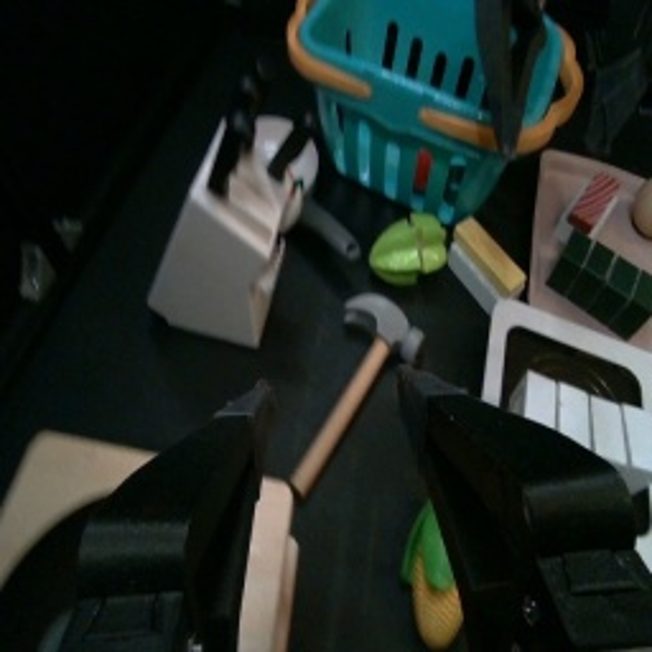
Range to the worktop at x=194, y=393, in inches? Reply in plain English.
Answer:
The camera is 12 inches from the worktop at x=194, y=393.
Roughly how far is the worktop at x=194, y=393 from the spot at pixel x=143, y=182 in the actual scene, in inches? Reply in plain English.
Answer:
Somewhere around 8 inches.
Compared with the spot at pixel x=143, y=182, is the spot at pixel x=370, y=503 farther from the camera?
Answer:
Nope.
